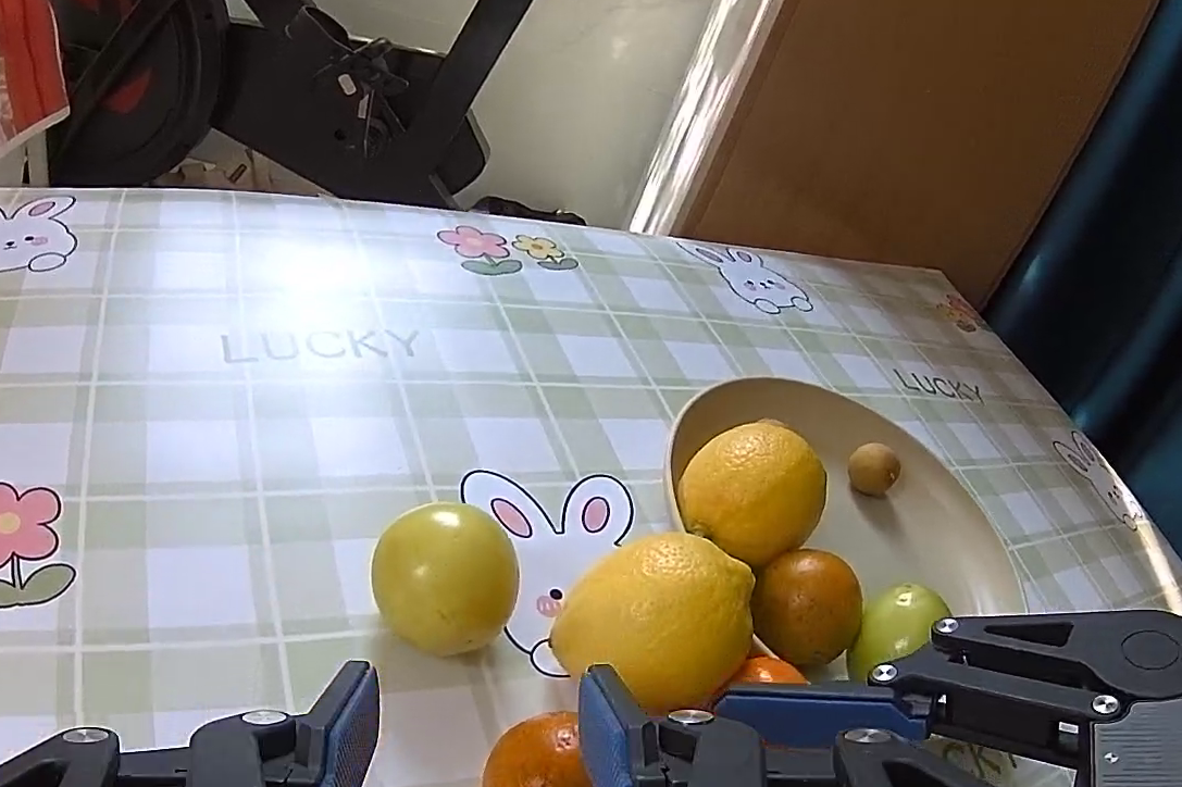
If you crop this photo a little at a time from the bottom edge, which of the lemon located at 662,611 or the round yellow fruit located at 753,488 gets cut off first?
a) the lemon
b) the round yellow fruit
a
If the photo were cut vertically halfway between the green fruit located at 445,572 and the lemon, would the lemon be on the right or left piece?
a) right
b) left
a
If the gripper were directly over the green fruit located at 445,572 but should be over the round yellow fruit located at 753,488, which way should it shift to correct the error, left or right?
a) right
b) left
a
